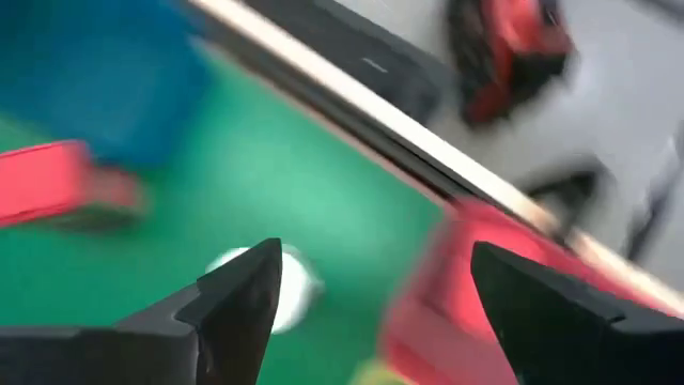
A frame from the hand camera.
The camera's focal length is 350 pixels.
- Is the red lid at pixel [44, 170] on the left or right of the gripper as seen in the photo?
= left
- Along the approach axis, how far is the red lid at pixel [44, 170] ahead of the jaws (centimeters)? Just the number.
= 11.6
